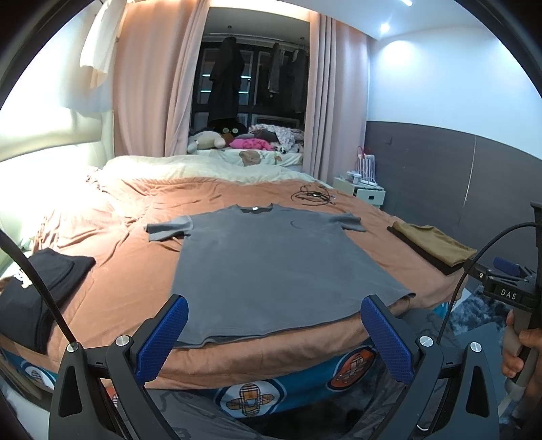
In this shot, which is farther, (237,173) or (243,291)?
(237,173)

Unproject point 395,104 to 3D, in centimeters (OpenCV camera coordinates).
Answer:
(120.6, -127.2, 147.7)

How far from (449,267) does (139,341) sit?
30.51 inches

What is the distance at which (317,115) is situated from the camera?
167.1 centimetres

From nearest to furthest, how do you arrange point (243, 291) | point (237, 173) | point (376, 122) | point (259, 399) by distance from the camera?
1. point (259, 399)
2. point (243, 291)
3. point (237, 173)
4. point (376, 122)

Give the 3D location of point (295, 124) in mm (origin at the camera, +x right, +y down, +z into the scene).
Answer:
(318, -1509, 2566)

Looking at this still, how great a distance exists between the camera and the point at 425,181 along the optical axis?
134.9 centimetres

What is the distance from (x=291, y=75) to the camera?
1900mm

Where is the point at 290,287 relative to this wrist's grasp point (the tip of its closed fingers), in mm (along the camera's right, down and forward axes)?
(40, 82, 317)

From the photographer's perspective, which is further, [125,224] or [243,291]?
[125,224]

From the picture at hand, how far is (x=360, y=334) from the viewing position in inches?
13.23

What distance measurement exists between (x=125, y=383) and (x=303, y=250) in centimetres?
57.9

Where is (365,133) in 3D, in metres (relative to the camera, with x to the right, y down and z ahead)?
(1.005, -1.089, 1.891)

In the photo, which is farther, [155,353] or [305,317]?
[305,317]

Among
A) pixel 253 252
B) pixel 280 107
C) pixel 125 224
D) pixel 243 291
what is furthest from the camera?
pixel 280 107

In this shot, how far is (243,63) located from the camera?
5.923 ft

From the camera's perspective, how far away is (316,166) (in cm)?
191.7

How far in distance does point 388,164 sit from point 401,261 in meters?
1.58

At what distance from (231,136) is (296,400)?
229.9 cm

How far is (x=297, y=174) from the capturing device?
1375 mm

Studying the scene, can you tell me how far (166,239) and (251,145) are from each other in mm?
1564

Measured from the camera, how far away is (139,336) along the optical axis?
67 mm

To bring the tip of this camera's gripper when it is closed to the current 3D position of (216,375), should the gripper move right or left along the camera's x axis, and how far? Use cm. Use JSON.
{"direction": "left", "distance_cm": 8.9}

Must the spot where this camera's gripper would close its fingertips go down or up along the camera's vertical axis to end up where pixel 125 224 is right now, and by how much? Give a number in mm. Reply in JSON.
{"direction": "up", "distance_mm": 73}

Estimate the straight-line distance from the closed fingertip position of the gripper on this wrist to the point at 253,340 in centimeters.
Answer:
23.4

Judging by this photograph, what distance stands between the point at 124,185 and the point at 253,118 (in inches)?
79.59

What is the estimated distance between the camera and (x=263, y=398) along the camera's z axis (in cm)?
31.1
